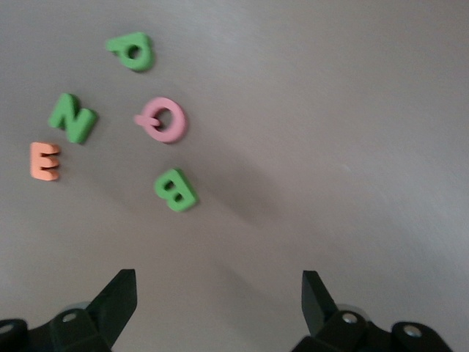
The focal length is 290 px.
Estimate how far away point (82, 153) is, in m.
0.24
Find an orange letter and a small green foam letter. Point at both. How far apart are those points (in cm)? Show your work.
Orange letter: pixel (41, 163), depth: about 24.0 cm
Small green foam letter: pixel (173, 187), depth: about 22.8 cm
Gap in the image plane: about 11.7 cm
Depth gap = 24.0 - 22.8 = 1.2 cm
Straight-line distance = sqrt(gap in the image plane^2 + depth gap^2) = sqrt(11.7^2 + 1.2^2) = 11.8 cm
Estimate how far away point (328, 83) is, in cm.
19.7
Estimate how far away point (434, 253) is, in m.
0.21
